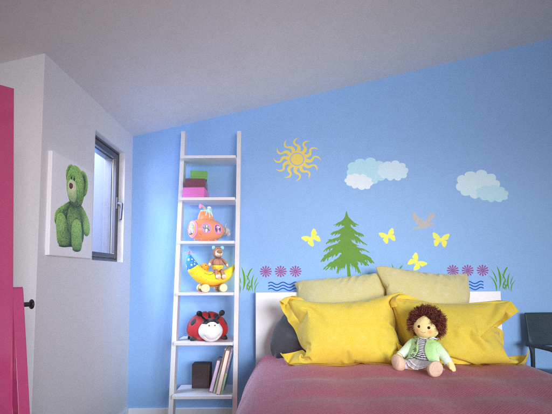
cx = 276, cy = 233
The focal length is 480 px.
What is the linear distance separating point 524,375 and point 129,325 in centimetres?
227

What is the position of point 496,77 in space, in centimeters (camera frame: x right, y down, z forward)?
(149, -105, 321)

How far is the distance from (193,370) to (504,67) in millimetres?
2837

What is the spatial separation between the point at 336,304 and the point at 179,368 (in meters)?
1.19

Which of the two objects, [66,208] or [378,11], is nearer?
[66,208]

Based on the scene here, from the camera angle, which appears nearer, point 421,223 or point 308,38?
point 308,38

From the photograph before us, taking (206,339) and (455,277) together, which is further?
(455,277)

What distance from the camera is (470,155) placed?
3170 millimetres

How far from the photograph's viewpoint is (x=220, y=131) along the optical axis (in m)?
3.19

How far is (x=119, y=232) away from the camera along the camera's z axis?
2983 mm

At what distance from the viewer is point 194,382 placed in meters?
2.85

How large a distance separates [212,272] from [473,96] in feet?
6.83

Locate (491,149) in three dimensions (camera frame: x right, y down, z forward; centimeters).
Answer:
(143, -56, 317)

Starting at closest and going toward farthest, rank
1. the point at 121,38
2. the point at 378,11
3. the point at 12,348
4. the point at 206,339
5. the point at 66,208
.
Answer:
the point at 12,348 → the point at 121,38 → the point at 66,208 → the point at 378,11 → the point at 206,339

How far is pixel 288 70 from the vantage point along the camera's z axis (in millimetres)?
2740

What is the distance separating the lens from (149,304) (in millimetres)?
3094

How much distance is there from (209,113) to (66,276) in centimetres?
145

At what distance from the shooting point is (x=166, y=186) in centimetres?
316

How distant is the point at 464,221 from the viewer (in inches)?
123

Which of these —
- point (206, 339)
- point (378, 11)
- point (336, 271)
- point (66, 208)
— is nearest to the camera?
point (66, 208)

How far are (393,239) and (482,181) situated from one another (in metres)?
0.70

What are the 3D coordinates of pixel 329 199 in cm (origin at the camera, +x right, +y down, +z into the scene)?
(35, -22, 315)

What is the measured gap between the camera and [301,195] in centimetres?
315
